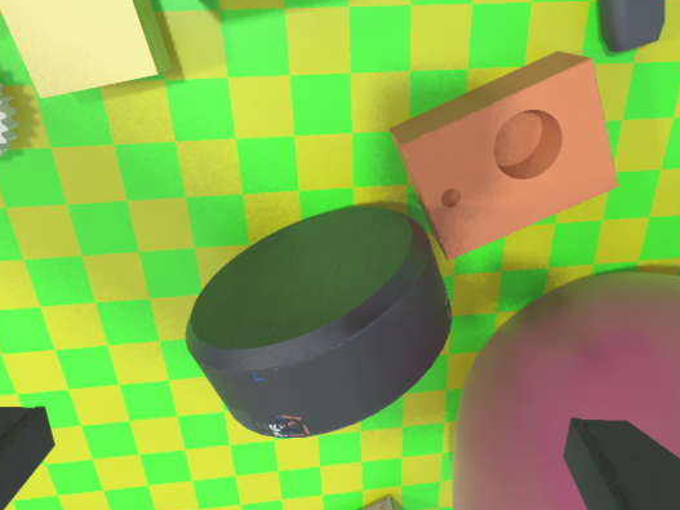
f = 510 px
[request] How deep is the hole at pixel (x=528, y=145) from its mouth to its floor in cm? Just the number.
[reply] 1.6
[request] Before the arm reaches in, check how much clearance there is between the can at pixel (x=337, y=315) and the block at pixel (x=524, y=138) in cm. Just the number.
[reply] 0.8
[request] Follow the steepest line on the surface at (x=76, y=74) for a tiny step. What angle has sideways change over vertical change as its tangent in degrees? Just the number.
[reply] 90
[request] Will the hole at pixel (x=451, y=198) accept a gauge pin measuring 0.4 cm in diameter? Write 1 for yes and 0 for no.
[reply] 1
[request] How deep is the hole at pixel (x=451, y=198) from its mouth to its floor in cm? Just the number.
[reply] 0.3
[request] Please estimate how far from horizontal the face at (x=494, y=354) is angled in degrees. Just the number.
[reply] 69
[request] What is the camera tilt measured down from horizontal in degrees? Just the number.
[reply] 63
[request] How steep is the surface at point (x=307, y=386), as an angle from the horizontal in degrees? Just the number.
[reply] 3
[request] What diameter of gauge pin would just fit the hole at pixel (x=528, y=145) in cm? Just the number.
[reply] 2.5
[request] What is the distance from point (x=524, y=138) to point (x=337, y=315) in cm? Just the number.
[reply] 10.7
